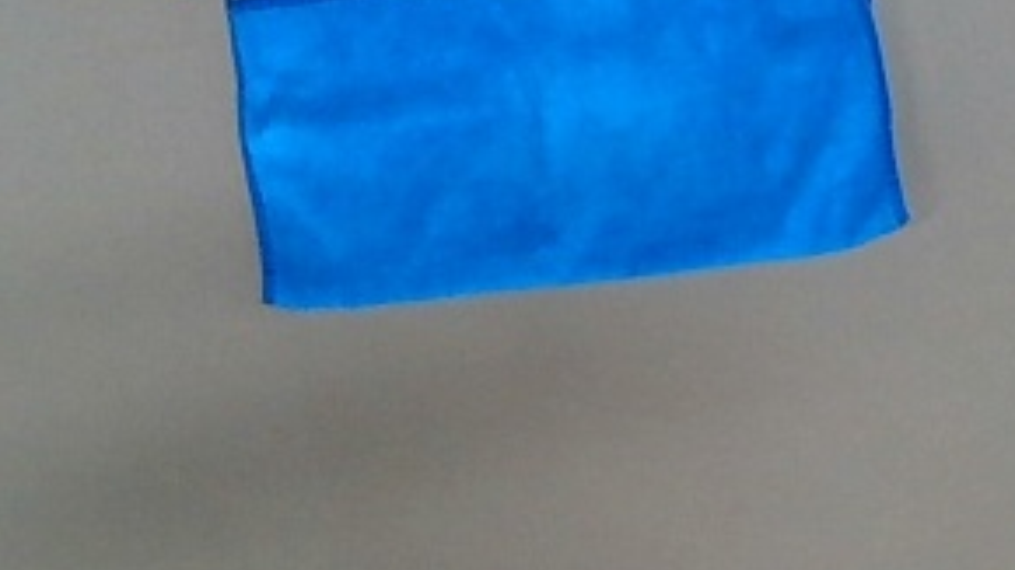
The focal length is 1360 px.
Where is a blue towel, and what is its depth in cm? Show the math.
Location: (663, 103)
Edges: (242, 140), (883, 73)
Size in the image = √((883 - 242)² + (140 - 73)²) = 644 px
Real size ≈ 29.4 cm
Distance from the camera = focal length × real size / size in the image = 1360 × 29.4 / 644 = 62.1 cm
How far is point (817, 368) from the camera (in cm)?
63.7
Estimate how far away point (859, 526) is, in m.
0.647
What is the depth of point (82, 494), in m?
0.643
